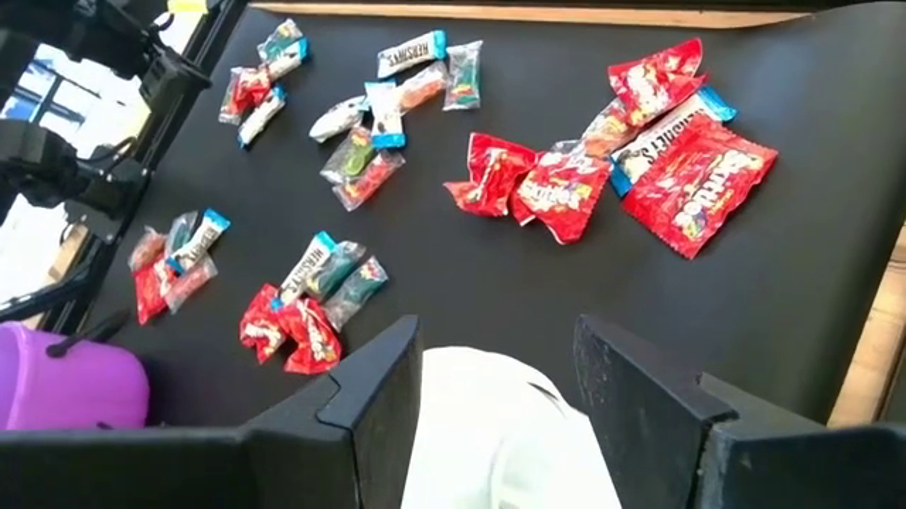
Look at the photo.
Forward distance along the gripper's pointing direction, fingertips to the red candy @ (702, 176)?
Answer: 8.2 in forward.
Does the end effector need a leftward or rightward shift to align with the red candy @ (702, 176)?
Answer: The answer is right.
